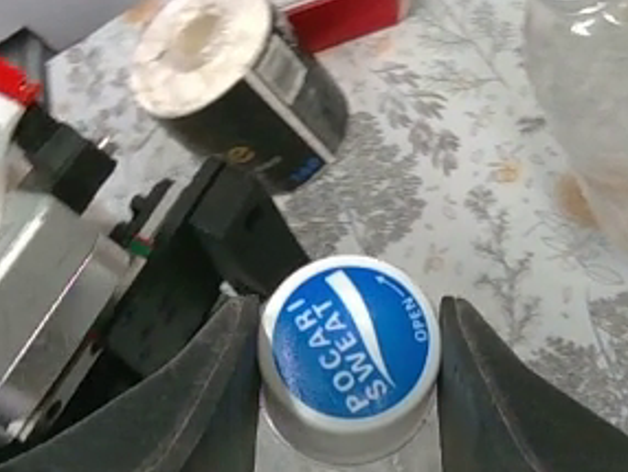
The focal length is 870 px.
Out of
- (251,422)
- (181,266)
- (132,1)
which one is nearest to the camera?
(251,422)

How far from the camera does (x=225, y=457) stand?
105 millimetres

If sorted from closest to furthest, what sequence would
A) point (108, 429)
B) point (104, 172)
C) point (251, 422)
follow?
point (108, 429)
point (251, 422)
point (104, 172)

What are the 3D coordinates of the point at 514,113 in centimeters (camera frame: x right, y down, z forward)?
(11.8, -7.2, 50.1)

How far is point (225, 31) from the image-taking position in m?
0.49

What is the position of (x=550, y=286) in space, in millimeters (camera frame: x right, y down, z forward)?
(122, 26, 440)

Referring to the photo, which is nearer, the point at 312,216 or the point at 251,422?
the point at 251,422

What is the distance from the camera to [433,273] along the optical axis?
0.48 metres

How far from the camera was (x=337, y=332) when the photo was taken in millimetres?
133

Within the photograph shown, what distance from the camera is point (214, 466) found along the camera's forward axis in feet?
0.32

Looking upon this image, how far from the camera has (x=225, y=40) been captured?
486 mm

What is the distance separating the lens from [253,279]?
0.25 meters

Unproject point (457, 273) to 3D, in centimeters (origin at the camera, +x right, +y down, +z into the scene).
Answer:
(7.9, 2.0, 47.0)

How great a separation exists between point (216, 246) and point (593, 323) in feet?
0.81

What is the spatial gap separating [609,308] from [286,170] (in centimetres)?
21.2

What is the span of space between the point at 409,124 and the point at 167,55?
0.15 meters

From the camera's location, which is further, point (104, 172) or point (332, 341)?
point (104, 172)

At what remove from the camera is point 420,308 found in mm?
136

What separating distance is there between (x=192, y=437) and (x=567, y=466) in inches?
1.45

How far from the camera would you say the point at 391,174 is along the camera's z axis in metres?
0.52

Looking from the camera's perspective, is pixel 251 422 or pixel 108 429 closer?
pixel 108 429

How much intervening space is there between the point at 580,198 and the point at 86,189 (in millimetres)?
330

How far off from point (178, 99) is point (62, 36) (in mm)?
362
